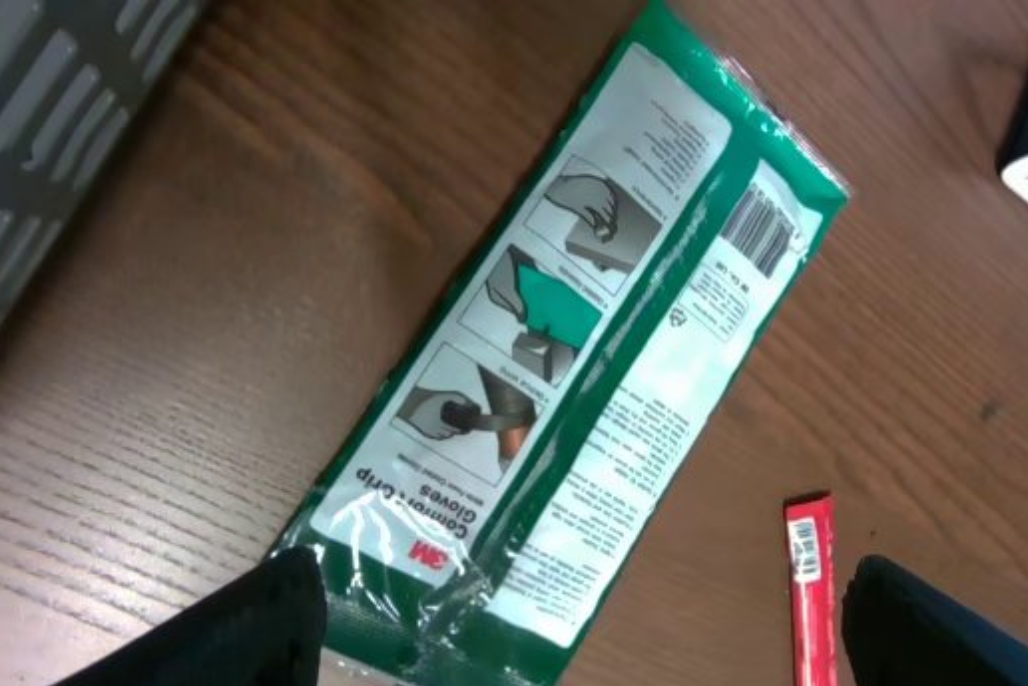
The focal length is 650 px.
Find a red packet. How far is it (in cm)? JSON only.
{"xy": [807, 515], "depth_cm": 34.2}
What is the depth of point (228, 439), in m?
0.241
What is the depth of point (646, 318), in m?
0.289
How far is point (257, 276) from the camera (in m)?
0.241
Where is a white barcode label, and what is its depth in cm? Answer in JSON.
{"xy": [807, 565], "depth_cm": 34.3}
